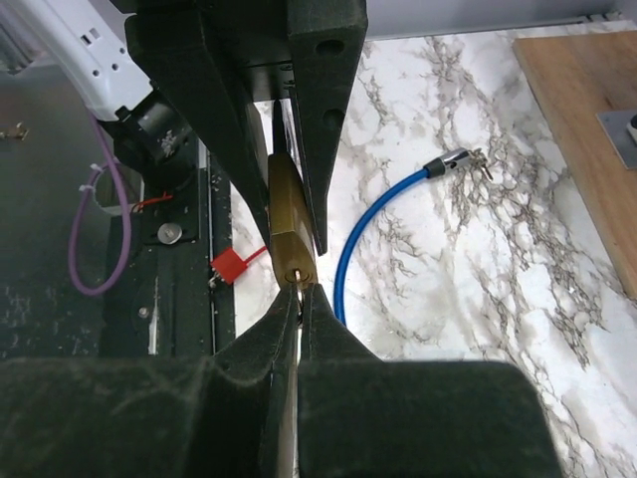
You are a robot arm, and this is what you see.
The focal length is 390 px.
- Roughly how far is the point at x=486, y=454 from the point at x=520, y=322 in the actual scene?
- Looks like 0.474 meters.
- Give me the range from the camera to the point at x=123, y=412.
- Around 0.031 meters.
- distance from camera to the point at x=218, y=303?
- 0.459 meters from the camera.
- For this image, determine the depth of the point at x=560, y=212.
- I'd say 0.507 meters.
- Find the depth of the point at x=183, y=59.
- About 0.106 meters.
